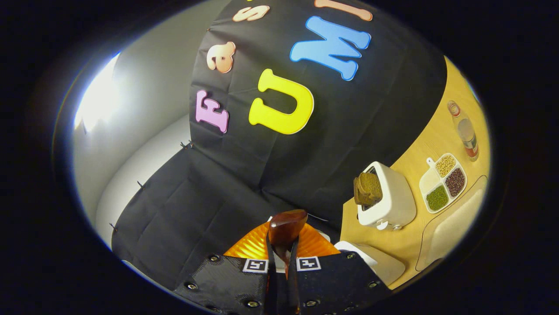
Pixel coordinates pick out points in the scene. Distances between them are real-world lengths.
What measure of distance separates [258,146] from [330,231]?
821 millimetres

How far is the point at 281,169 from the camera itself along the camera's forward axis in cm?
80.1

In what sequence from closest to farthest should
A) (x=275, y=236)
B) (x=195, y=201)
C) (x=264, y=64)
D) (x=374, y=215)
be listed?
(x=275, y=236), (x=374, y=215), (x=264, y=64), (x=195, y=201)

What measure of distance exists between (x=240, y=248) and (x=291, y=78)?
0.64m

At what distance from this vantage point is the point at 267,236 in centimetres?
10.0

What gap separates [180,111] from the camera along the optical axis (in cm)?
183.6

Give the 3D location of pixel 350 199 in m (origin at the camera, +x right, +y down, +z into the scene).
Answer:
(0.395, 0.252, 0.701)

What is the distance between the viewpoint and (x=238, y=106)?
2.251 feet

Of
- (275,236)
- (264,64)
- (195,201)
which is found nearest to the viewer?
(275,236)

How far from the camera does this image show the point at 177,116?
1846 millimetres

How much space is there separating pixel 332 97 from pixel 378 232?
2.029ft

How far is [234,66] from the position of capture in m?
0.55

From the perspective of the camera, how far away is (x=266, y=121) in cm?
67.3

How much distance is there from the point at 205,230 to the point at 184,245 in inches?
7.78

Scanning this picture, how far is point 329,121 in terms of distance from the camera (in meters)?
0.56

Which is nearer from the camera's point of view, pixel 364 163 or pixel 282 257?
pixel 282 257

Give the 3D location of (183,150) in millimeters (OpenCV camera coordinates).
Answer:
(-824, -97, 979)

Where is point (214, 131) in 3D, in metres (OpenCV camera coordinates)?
(-0.437, -0.213, 0.839)

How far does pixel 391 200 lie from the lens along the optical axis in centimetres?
24.9

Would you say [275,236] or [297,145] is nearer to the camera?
[275,236]

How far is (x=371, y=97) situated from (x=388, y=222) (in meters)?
0.50

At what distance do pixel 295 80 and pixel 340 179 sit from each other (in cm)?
58.6
